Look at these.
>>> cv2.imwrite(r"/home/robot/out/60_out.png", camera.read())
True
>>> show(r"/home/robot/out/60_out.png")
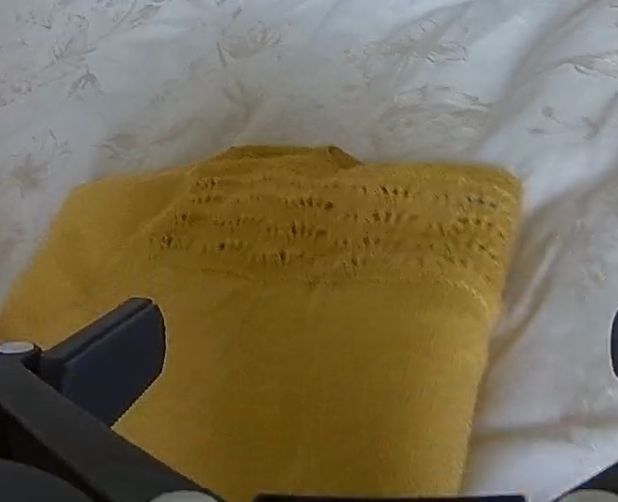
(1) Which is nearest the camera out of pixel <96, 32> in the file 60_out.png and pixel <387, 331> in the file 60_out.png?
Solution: pixel <387, 331> in the file 60_out.png
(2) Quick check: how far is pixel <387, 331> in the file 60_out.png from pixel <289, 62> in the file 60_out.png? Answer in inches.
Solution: about 10.0 inches
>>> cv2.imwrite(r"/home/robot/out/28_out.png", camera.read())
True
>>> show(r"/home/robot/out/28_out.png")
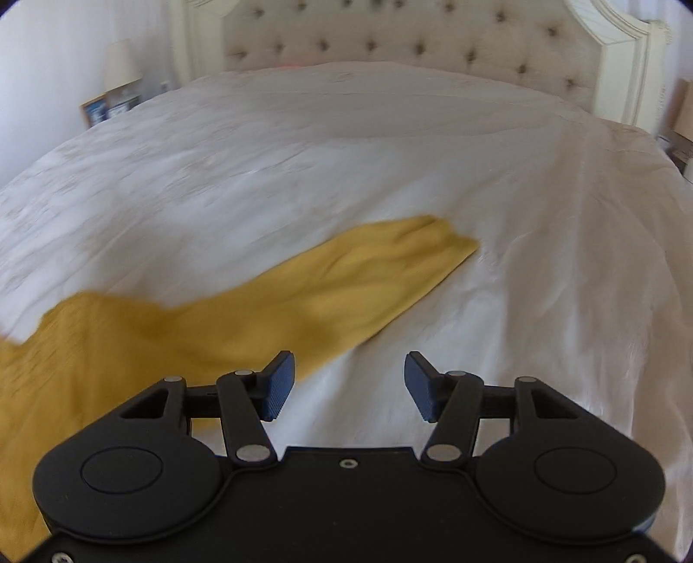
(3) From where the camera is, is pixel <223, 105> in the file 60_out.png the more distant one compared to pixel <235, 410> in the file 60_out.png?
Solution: yes
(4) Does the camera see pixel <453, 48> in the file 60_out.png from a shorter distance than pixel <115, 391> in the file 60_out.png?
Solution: no
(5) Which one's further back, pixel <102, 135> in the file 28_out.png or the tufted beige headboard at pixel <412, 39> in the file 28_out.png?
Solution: the tufted beige headboard at pixel <412, 39> in the file 28_out.png
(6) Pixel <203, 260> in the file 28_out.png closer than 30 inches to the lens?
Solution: yes
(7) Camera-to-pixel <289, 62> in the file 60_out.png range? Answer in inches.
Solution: about 16.8 inches
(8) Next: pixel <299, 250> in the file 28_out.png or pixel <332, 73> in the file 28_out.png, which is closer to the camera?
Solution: pixel <299, 250> in the file 28_out.png
